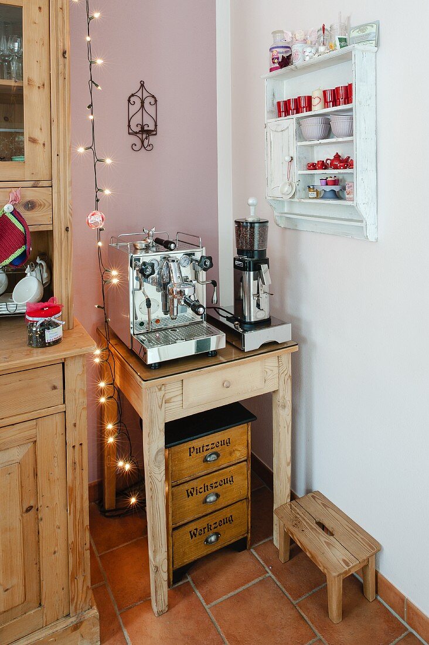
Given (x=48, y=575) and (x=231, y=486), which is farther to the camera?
(x=231, y=486)

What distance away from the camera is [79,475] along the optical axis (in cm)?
154

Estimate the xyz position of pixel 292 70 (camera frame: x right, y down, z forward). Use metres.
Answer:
(0.28, -0.91, 1.75)

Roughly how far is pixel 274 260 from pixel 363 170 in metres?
0.69

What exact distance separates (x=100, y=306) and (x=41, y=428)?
75 cm

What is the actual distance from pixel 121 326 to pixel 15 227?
0.55m

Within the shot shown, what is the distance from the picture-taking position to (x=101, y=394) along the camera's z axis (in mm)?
2219

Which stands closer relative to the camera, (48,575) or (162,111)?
(48,575)

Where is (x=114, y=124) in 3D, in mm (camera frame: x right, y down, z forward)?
(-423, -839, 2051)

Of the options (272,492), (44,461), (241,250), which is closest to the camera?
(44,461)

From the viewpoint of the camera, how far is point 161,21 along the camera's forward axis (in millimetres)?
2080

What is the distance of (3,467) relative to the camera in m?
1.42

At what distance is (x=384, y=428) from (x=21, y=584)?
1.28 m

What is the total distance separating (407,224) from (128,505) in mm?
1718

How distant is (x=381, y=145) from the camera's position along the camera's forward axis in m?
1.54

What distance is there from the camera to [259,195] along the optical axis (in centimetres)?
220

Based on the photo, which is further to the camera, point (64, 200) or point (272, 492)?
point (272, 492)

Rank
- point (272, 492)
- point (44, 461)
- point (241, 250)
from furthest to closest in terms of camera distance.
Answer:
point (272, 492), point (241, 250), point (44, 461)

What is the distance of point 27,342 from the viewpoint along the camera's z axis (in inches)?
58.2

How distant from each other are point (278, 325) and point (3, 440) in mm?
1012

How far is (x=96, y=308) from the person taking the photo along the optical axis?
2.14 meters

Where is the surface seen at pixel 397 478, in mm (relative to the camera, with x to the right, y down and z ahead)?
(620, 531, 1647)

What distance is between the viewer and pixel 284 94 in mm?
1915
